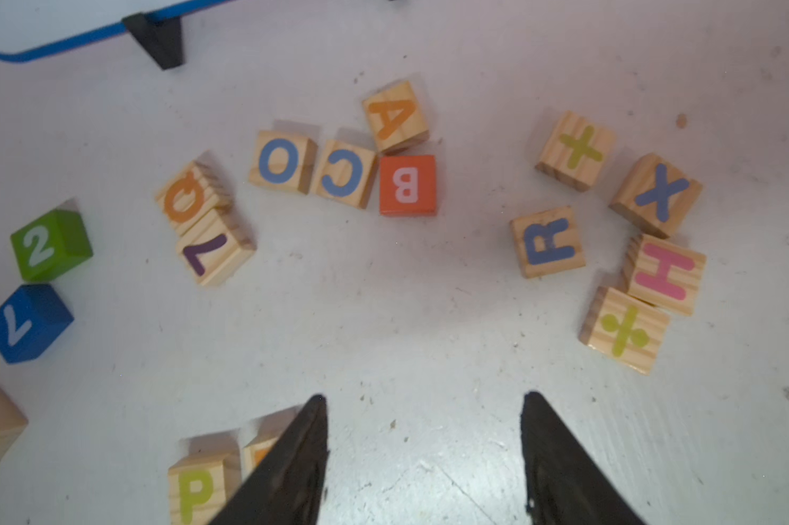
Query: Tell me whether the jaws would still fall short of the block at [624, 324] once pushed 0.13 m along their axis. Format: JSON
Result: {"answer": false}
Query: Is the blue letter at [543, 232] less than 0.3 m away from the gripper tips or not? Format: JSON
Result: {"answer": true}
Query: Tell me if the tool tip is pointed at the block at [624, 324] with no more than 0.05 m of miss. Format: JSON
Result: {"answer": false}
